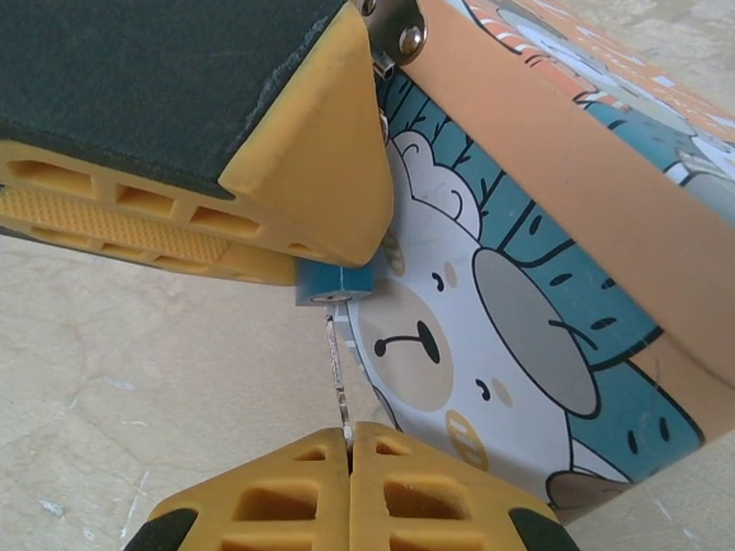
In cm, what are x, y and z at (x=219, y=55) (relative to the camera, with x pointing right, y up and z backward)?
(-1.9, 2.8, -6.1)

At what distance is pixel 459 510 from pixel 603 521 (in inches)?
4.45

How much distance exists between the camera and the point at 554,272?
0.265 ft

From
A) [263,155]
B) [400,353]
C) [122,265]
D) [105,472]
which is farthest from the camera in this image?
[122,265]

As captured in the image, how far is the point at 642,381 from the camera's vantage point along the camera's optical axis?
0.073 m

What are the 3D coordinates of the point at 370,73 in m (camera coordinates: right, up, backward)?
(0.000, 0.031, -0.076)

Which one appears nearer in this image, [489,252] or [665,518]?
[489,252]

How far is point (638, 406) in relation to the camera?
74 mm

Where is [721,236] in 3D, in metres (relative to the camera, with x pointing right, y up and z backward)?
(0.045, 0.005, -0.063)

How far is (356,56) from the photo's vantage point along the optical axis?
0.073m

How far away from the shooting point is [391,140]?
105 mm

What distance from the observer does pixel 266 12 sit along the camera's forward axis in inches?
2.56

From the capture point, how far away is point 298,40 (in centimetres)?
6.7

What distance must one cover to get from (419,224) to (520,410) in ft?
0.133

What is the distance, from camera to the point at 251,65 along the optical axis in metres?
0.064

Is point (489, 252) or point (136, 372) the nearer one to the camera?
point (489, 252)

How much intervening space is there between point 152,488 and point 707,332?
175 millimetres

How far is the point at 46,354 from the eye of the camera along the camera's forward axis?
0.672 ft

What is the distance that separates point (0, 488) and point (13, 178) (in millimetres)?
168

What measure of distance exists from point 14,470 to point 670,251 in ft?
0.718

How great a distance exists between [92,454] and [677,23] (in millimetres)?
362

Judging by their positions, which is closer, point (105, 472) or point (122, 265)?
point (105, 472)

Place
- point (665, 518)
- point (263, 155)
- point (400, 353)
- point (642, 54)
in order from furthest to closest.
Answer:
point (642, 54), point (665, 518), point (400, 353), point (263, 155)
